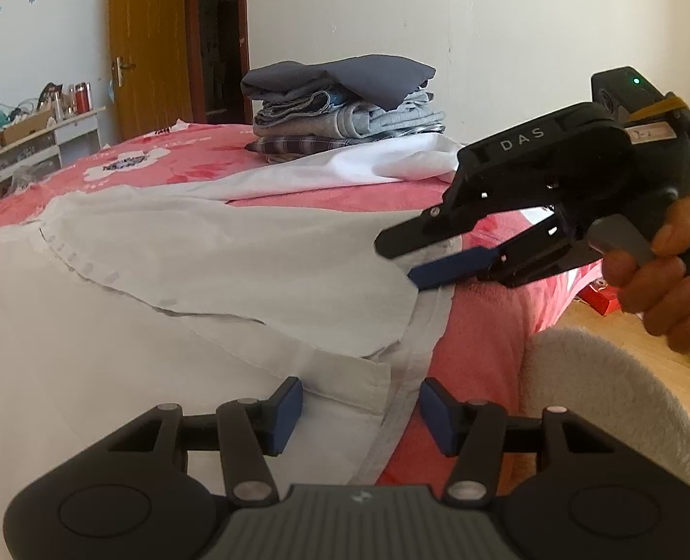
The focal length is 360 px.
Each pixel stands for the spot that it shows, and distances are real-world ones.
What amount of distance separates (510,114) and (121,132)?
212.6 cm

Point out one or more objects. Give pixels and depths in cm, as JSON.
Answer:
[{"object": "fluffy white sleeve", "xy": [624, 405], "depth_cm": 15.1}, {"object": "white shirt", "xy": [187, 269], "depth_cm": 24.7}, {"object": "bed", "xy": [308, 195], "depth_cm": 39.9}]

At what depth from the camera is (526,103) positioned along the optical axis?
110.4 centimetres

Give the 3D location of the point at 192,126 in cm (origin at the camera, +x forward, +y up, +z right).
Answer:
(108.3, 52.6, -52.0)

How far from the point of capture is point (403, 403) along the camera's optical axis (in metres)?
0.15

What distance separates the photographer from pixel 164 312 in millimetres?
207

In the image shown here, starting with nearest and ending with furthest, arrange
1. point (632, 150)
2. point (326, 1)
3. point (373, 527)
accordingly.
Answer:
point (373, 527), point (632, 150), point (326, 1)

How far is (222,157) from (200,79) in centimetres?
229.3

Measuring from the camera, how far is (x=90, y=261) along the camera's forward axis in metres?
0.28

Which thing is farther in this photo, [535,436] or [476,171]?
[476,171]

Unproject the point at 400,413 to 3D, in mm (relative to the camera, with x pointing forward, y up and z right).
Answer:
(146, -57, 24)

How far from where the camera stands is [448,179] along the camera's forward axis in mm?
401

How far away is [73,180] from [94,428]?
0.81m

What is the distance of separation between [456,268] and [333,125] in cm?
31.4

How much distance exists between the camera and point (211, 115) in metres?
2.59

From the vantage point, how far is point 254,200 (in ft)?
1.32

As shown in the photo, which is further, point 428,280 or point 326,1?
point 326,1

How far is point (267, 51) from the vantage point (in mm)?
1709
